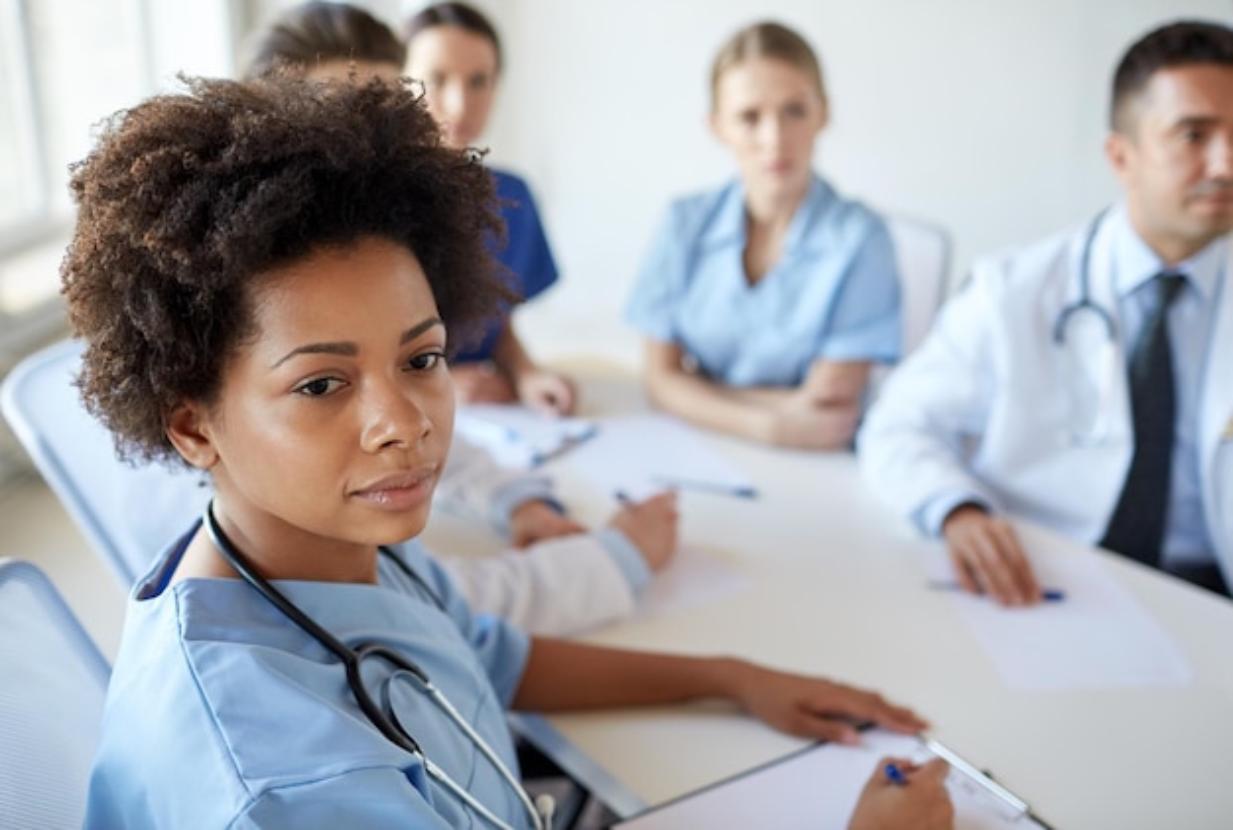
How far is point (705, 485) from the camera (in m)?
1.574
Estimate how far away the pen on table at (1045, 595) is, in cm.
130.5
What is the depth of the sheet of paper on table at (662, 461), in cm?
166.2
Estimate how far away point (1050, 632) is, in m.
1.213
